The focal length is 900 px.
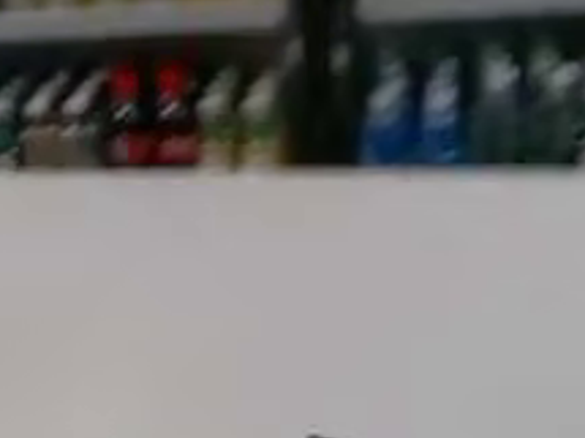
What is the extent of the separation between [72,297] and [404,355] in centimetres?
17.1

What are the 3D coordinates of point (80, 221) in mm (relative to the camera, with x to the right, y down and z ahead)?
(-128, 1, 532)

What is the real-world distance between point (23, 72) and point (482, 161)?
2.669 ft

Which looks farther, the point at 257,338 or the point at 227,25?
the point at 227,25

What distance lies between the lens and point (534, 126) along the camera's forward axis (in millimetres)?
1366

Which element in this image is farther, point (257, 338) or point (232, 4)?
point (232, 4)

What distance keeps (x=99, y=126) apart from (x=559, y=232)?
1041 mm

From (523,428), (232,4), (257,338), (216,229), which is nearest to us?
(523,428)

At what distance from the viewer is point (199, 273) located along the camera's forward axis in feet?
1.54

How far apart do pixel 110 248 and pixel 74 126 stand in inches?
37.95

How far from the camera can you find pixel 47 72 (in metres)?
1.60

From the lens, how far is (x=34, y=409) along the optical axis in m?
0.37

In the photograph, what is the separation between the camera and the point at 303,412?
367 millimetres

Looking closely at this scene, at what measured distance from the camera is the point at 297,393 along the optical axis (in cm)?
37.9

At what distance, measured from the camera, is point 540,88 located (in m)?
1.36

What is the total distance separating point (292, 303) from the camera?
443 mm

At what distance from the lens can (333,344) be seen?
1.345 feet

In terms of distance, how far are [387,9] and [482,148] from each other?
24.9cm

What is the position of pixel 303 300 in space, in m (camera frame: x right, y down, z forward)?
(0.004, 0.040, 0.445)

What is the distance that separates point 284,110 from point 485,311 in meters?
0.94

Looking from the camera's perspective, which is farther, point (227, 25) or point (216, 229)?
point (227, 25)

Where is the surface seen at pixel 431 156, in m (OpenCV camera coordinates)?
(0.197, -0.088, 1.389)

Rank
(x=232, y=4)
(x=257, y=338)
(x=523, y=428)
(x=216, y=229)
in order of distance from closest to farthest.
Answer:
(x=523, y=428) → (x=257, y=338) → (x=216, y=229) → (x=232, y=4)
